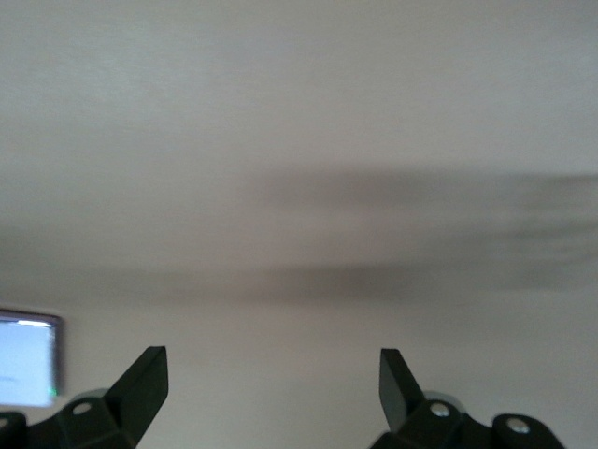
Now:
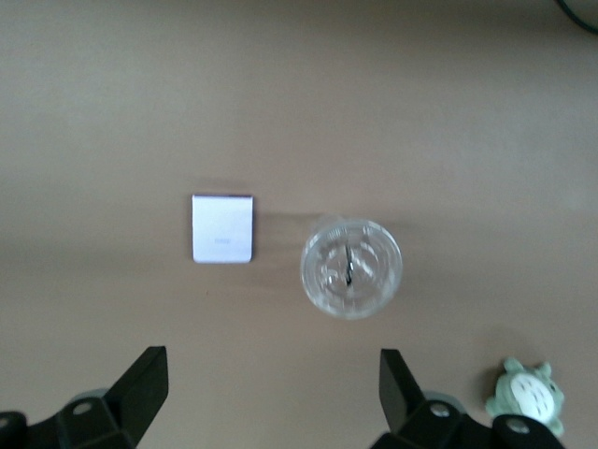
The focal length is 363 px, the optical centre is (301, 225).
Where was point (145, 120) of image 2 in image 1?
[375, 38]
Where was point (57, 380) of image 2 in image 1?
[240, 431]
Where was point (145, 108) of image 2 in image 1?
[376, 18]
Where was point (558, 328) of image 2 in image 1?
out of view
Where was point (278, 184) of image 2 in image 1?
[577, 129]
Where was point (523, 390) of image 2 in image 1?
out of view
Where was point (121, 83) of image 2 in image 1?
out of view
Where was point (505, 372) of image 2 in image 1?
out of view
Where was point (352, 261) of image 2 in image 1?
out of view
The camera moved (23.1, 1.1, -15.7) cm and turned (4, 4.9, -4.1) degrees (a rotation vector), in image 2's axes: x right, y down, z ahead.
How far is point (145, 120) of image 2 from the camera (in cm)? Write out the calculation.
In image 1: (375, 38)
Lens distortion: small
Without the rotation = (375, 38) rotated by (-4, -4.9, 4.1) degrees = (353, 76)
Disparity in x = 353 - 145 = 208 px
Pixels from centre = 353 - 301 = 52 px
Depth = (focal length * move right - pixels from centre * move ahead) / disparity = (363 * 23.1 - 52 * (-15.7)) / 208 = (8385.3 - (-816.4)) / 208 = 9201.7 / 208 = 44.2 cm
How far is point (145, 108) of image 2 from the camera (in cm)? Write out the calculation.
In image 1: (376, 18)
Lens distortion: small
Without the rotation = (376, 18) rotated by (-4, -4.9, 4.1) degrees = (355, 58)
Disparity in x = 355 - 145 = 210 px
Pixels from centre = 355 - 301 = 54 px
Depth = (focal length * move right - pixels from centre * move ahead) / disparity = (363 * 23.1 - 54 * (-15.7)) / 210 = (8385.3 - (-847.8)) / 210 = 9233.1 / 210 = 44.0 cm
